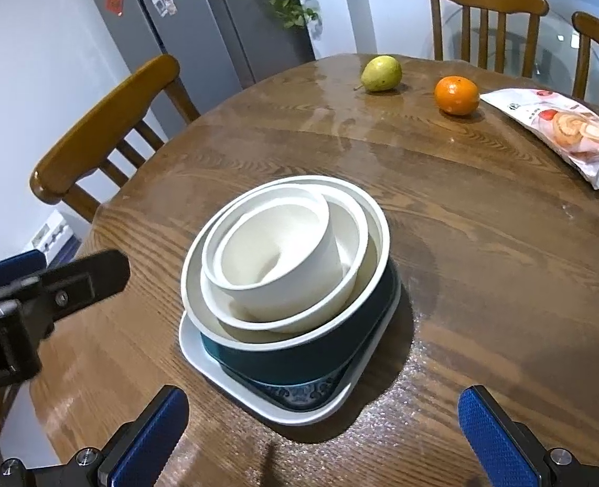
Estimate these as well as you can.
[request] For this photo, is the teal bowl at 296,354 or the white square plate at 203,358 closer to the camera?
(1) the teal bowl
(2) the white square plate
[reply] 1
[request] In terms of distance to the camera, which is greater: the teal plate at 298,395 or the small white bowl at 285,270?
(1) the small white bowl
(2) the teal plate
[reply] 2
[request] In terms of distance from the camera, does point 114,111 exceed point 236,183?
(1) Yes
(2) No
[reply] 1
